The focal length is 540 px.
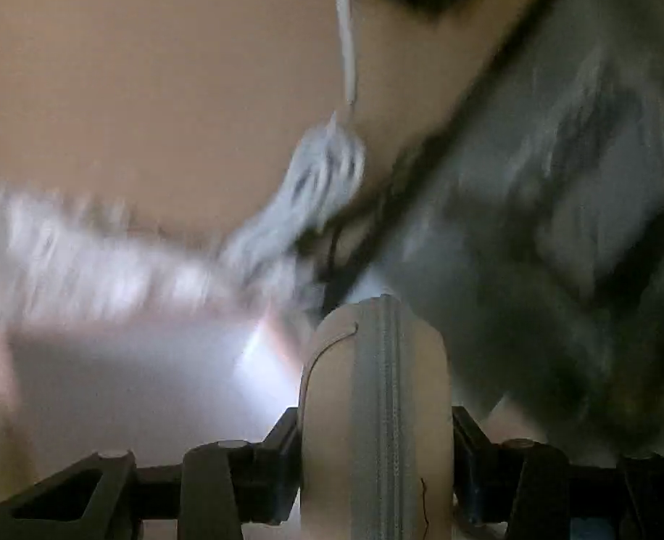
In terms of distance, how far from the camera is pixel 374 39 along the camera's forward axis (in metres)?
0.384

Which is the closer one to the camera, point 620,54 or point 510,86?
point 620,54

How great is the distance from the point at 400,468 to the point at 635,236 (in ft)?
0.836

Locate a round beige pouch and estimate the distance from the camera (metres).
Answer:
(375, 427), 0.103 metres

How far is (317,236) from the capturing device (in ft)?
1.594

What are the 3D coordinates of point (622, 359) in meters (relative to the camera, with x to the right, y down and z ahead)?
(0.172, 0.053, 0.287)

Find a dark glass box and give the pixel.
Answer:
(661, 281)

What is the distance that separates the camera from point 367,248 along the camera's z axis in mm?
427

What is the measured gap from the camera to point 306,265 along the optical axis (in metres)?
0.468

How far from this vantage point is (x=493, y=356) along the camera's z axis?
34.7cm

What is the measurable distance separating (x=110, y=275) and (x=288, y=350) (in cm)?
13.8

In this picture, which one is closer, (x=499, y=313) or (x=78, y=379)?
(x=78, y=379)

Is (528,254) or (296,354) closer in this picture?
(528,254)

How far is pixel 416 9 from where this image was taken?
376 mm

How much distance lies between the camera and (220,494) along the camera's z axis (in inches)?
3.20

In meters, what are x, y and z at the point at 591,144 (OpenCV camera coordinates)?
(0.158, -0.079, 0.301)

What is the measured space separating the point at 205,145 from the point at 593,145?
0.864 feet

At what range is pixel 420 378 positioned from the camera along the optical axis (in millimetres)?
111

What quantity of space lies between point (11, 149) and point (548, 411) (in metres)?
0.381
